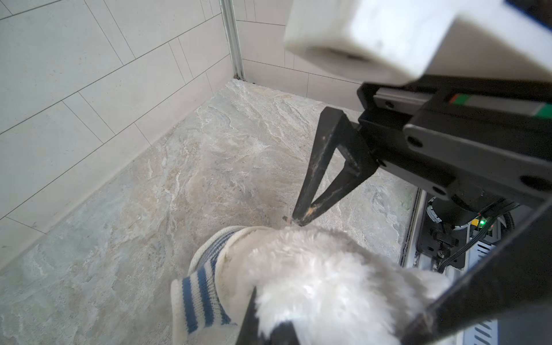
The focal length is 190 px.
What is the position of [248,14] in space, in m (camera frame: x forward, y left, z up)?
(0.663, 0.063, 0.545)

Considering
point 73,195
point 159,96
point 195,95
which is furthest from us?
point 195,95

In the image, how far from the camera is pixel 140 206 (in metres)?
0.488

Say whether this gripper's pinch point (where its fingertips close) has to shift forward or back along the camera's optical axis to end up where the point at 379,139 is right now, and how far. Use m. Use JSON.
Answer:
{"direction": "forward", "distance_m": 0.042}

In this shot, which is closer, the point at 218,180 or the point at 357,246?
the point at 357,246

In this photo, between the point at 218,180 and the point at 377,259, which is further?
the point at 218,180

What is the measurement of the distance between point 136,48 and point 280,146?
45.5 centimetres

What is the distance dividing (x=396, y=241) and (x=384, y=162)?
0.323 metres

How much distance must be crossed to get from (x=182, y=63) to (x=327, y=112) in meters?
0.675

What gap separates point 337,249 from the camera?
10.3 cm

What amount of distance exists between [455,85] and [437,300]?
0.081m

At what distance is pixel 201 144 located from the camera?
595 mm

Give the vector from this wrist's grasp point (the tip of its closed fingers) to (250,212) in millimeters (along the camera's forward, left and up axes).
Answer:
(355, 36, -13)

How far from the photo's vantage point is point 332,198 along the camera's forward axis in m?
0.153

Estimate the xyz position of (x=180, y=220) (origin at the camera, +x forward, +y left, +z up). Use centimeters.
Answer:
(45.6, 20.4, -8.1)

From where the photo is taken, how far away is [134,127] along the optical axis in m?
0.578

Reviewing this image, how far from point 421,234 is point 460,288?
0.397 meters

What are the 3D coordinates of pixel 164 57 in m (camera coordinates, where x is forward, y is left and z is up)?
(0.578, 0.306, 0.354)

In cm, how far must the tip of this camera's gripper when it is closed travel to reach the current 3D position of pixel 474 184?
12.2

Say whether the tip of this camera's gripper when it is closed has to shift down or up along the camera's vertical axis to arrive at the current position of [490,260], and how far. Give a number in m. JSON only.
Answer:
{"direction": "up", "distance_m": 0.029}

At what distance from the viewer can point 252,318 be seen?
7.0cm

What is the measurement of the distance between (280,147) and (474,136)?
0.495 m

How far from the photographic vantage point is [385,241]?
386 millimetres

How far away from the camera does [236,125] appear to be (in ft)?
2.064

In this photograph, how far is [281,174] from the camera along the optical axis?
50.2 centimetres

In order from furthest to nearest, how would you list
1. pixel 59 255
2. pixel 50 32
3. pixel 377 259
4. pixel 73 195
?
pixel 73 195 → pixel 59 255 → pixel 50 32 → pixel 377 259

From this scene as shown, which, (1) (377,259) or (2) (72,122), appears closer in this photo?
(1) (377,259)
